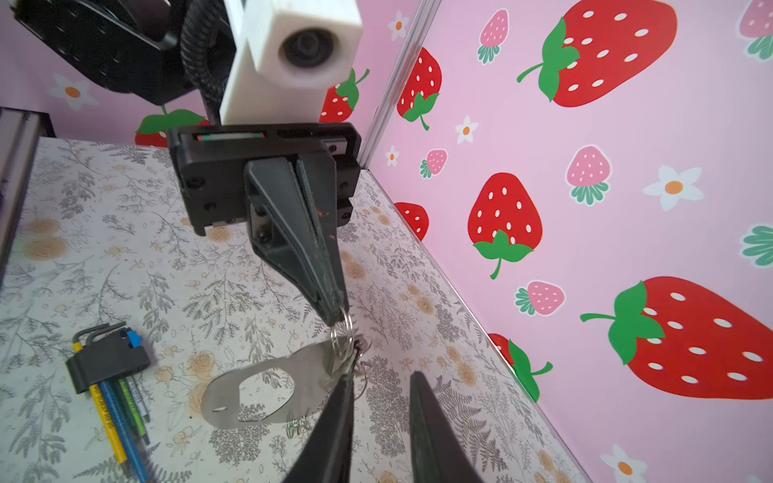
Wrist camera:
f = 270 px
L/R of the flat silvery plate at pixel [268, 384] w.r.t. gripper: left
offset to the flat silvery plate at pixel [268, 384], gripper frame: 15.2 cm to the left, 24.8 cm down, 18.3 cm forward
